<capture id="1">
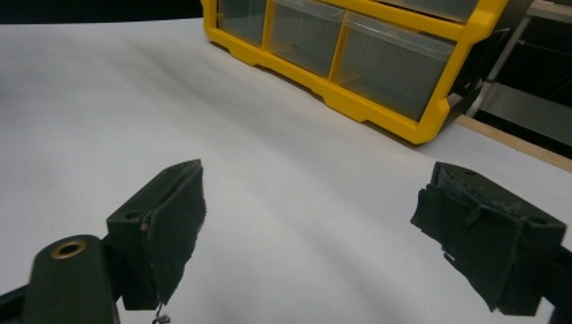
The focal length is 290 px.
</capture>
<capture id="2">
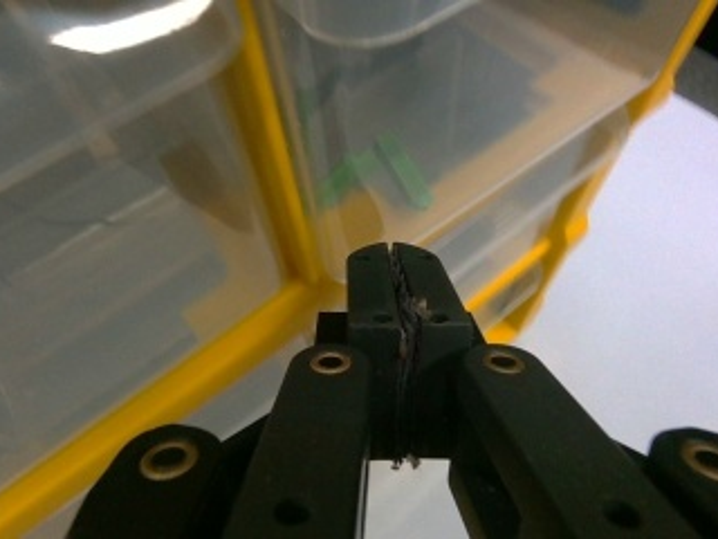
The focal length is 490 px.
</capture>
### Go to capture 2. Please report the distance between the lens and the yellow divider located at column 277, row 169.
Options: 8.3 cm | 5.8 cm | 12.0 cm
8.3 cm

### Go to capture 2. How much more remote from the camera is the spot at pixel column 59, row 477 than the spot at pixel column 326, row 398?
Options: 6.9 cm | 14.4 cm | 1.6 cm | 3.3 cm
3.3 cm

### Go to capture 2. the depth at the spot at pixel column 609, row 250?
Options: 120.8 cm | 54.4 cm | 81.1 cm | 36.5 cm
36.5 cm

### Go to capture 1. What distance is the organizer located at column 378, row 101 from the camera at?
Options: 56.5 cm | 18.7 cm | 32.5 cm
32.5 cm

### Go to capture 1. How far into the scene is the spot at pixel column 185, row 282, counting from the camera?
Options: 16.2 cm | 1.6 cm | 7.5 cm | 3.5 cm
16.2 cm

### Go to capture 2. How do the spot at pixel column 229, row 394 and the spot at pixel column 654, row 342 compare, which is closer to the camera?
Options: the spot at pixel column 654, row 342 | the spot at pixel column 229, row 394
the spot at pixel column 229, row 394

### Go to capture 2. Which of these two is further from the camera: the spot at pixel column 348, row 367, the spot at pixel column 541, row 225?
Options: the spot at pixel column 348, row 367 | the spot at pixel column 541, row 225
the spot at pixel column 541, row 225

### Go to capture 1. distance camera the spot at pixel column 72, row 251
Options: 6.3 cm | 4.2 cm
6.3 cm

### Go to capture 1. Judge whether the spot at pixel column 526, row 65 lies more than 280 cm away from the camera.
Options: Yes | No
No

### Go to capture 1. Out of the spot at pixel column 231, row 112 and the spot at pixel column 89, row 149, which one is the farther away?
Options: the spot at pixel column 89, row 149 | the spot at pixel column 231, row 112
the spot at pixel column 231, row 112

